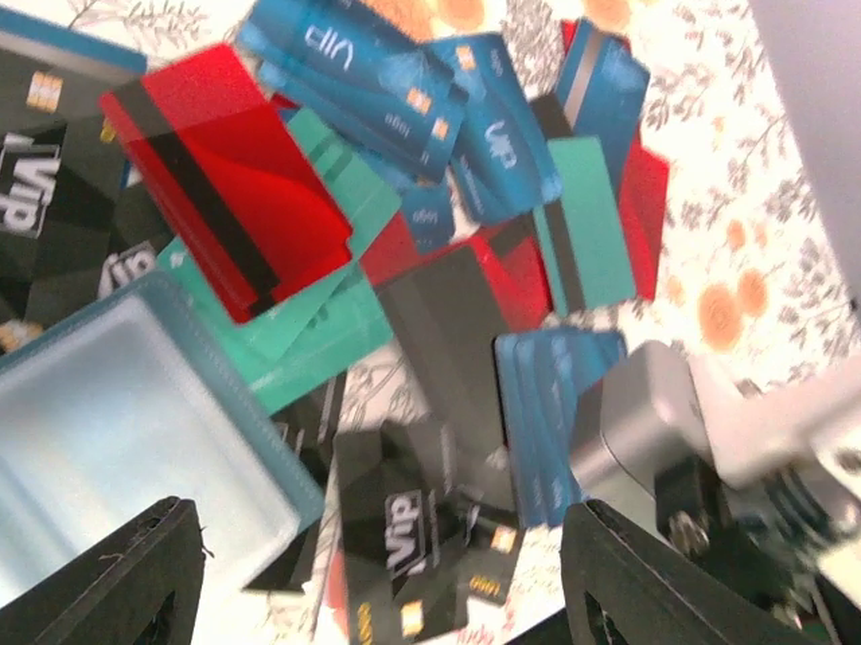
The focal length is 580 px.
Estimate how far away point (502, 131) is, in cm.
27.3
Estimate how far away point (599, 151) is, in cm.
29.9
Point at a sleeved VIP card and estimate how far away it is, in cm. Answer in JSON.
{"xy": [8, 221], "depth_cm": 17.8}
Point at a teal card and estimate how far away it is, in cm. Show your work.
Position in the image: (579, 218)
Opposite edges: (557, 140), (597, 305)
Apparent size = sqrt((597 - 557)**2 + (305 - 140)**2) = 170 px
Physical size ~ 8.4 cm
Depth = focal length * physical size / apparent size = 580 * 8.4 / 170 = 28.7 cm
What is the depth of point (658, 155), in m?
0.325
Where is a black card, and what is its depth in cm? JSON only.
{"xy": [306, 422], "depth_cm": 21.7}
